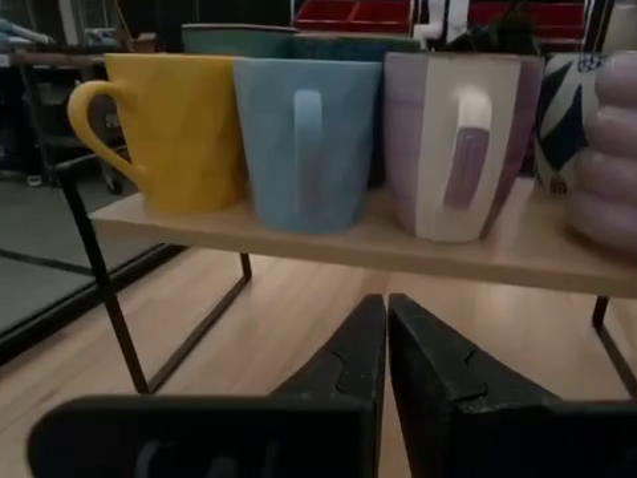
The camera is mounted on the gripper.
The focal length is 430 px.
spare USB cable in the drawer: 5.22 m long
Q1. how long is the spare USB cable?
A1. 5.22 m

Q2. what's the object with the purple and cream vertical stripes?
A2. It's a mug with a handle facing the camera.

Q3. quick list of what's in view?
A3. mugs, wooden shelf with black metal legs, black gripper, red bins

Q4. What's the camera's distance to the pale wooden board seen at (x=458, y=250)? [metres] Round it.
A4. 0.24 m

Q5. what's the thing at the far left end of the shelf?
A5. It's a yellow mug with its handle pointing left.

